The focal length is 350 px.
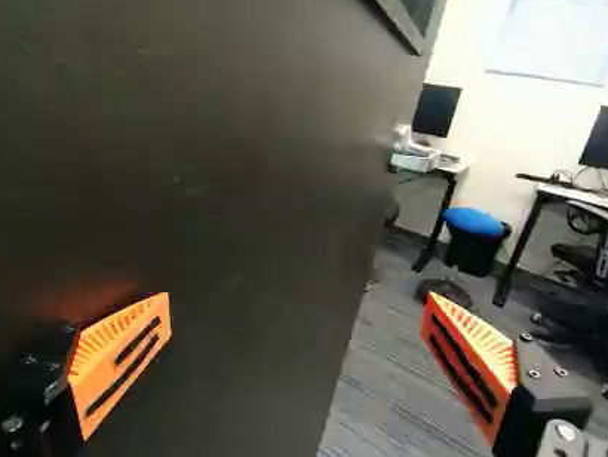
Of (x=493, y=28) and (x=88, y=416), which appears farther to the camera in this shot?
(x=493, y=28)

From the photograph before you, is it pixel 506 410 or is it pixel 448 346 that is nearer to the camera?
pixel 506 410

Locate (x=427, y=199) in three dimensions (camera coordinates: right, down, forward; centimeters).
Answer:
(105.1, -24.9, 308.1)

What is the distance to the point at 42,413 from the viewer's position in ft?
0.34

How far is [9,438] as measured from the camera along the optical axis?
9.4 centimetres

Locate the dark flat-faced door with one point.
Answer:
[165, 77]

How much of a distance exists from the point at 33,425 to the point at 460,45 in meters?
3.19

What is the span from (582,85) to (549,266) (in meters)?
1.26

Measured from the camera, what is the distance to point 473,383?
0.14 m

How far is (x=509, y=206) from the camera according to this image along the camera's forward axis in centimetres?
276.7

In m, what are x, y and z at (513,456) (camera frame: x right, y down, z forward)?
(0.068, 0.074, 0.118)

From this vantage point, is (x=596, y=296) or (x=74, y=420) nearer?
(x=74, y=420)

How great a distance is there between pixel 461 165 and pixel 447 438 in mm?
1957

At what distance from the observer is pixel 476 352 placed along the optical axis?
13.8 cm

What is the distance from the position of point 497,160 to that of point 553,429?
9.874 ft

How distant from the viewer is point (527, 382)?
0.12 meters

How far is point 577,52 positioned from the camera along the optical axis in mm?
2360

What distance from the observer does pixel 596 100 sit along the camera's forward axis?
2368 millimetres
